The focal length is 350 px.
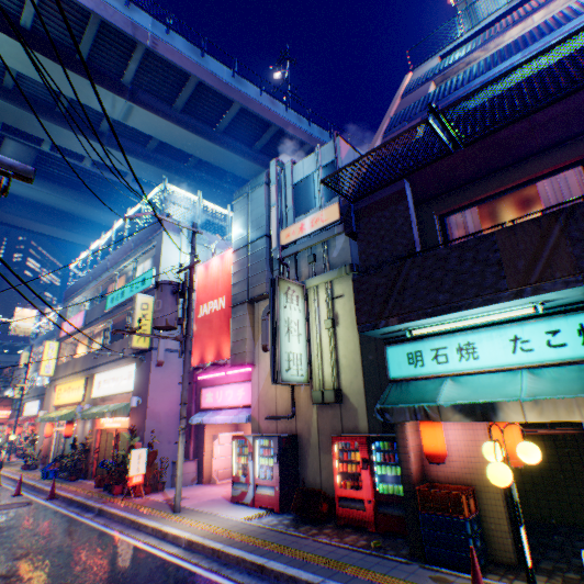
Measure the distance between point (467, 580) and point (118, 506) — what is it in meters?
10.9

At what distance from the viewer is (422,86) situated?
12591 millimetres

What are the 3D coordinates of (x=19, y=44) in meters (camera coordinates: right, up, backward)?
(-15.41, 14.01, -20.09)

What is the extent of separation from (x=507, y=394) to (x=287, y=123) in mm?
28350

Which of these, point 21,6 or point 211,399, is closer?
point 211,399

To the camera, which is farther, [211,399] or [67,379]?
[67,379]

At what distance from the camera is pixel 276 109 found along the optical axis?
2859 cm

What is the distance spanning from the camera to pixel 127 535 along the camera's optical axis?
9440 millimetres

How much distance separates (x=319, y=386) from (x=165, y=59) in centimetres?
2316

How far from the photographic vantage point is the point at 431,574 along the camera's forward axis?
588 centimetres

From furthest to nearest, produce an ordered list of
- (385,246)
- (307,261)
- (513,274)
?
1. (307,261)
2. (385,246)
3. (513,274)

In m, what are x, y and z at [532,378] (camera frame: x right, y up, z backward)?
(3.97, -1.41, -5.73)

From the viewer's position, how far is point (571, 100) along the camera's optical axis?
18.6 ft

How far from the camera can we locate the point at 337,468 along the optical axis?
9.25 meters

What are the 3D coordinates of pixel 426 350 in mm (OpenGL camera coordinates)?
(2774, -1205, -7200)

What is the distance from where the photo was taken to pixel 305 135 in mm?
30207

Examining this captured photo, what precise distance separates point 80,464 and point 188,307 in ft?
38.9

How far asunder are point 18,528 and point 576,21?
19.6 metres

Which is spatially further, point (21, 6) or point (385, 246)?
point (21, 6)

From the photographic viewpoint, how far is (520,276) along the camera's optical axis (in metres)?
5.41

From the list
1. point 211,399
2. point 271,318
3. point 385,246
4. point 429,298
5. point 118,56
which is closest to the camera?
point 429,298

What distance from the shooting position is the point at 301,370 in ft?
36.4

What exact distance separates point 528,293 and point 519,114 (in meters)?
3.06
